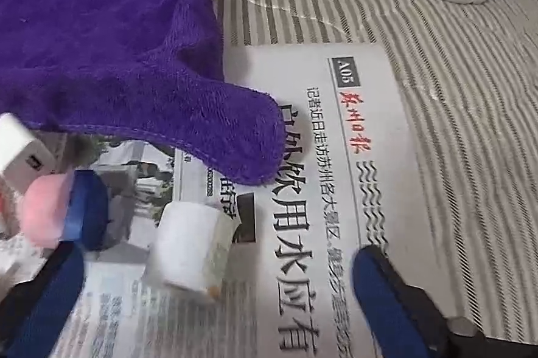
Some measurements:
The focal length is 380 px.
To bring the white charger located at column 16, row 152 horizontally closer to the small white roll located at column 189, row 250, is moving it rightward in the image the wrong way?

no

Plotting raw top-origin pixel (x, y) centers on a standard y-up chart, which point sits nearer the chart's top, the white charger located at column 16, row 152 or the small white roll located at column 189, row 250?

the small white roll

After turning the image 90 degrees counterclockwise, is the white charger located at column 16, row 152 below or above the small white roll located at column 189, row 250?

below

